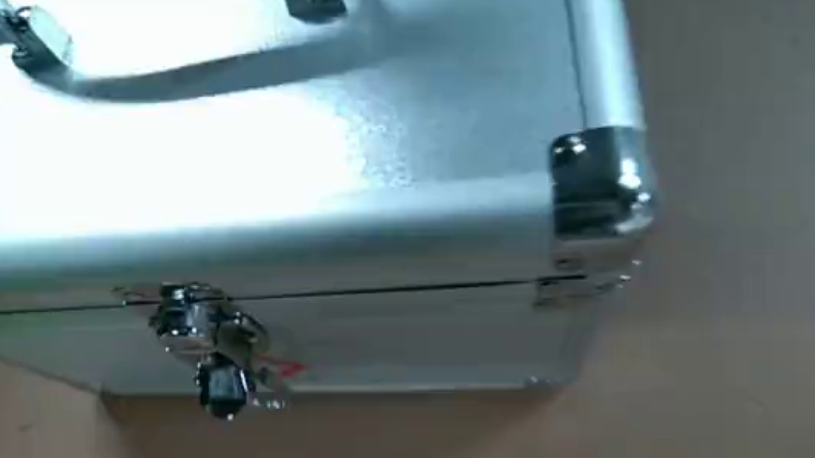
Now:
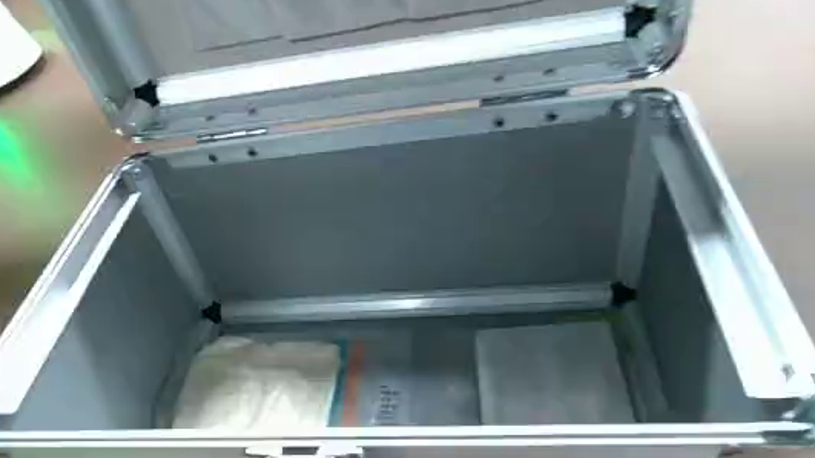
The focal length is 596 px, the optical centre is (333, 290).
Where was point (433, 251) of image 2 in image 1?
hidden
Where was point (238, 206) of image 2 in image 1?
hidden
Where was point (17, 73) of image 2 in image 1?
out of view
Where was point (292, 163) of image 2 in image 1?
out of view
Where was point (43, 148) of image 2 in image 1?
out of view
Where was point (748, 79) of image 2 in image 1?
out of view
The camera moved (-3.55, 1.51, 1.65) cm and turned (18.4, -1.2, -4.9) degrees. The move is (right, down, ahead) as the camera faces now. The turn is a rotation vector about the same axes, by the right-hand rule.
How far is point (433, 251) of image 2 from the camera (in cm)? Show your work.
Same point in image 1: hidden, so can't triangulate
Depth ≈ 30.8 cm
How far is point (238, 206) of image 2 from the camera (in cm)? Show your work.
Same point in image 1: hidden, so can't triangulate
Depth ≈ 30.4 cm
